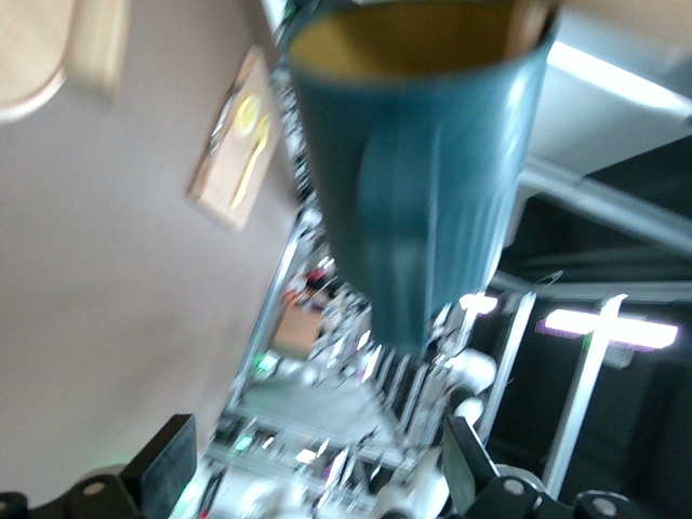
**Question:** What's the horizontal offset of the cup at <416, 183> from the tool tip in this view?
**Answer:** Right 3.5 centimetres

